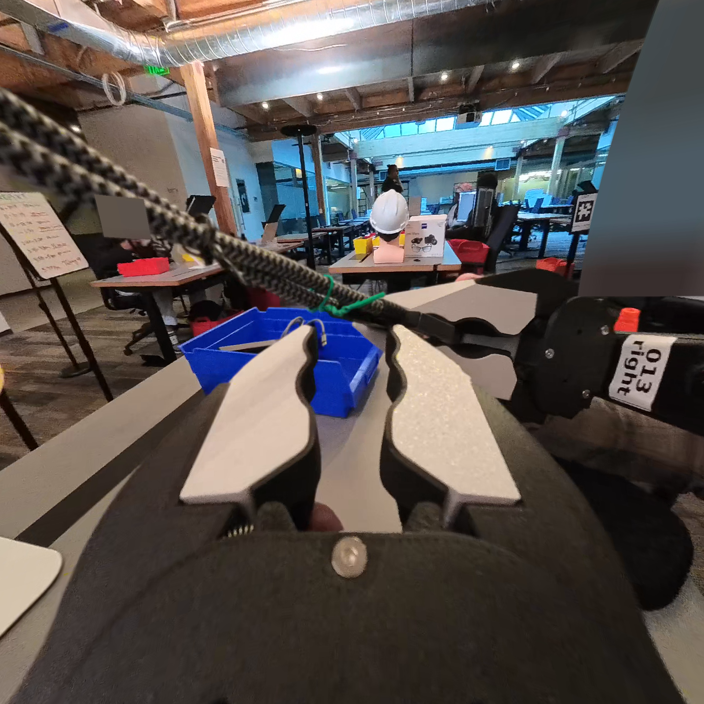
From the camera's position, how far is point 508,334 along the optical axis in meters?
0.164

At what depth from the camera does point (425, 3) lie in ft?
8.561

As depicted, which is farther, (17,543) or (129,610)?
(17,543)

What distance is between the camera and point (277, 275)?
92 millimetres

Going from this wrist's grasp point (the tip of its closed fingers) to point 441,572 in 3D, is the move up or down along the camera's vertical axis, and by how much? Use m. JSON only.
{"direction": "down", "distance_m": 0.046}

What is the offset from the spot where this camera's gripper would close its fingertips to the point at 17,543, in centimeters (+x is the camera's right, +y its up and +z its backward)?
(-33.5, -20.2, -15.2)

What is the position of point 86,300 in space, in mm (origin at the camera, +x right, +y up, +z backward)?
(-4198, 815, -4674)

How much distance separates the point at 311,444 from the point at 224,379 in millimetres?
452

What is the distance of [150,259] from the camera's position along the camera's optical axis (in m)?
2.256

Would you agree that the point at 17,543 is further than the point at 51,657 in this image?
Yes

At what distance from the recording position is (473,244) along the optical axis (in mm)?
2235

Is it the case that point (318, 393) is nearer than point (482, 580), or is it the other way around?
point (482, 580)

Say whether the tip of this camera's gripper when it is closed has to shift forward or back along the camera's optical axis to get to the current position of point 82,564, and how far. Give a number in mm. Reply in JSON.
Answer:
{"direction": "back", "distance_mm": 91}

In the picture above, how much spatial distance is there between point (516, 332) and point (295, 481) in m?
0.149

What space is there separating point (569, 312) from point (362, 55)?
4550 millimetres

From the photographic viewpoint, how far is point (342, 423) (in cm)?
43.3

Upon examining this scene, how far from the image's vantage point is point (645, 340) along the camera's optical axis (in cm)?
16.2

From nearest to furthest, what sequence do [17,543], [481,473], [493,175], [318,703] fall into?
[318,703], [481,473], [17,543], [493,175]

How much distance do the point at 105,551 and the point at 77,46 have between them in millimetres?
6204

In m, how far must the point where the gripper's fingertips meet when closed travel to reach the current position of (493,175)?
5.232

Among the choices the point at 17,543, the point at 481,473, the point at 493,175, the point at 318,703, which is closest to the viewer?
the point at 318,703

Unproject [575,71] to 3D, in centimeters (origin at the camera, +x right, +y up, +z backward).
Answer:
(375.1, 469.8, -495.0)

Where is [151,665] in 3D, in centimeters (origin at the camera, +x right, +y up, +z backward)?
(-2.6, -4.1, -3.9)

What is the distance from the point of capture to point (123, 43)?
2949 mm

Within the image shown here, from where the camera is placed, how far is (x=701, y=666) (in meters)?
0.192

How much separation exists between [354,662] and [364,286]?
148.12 inches
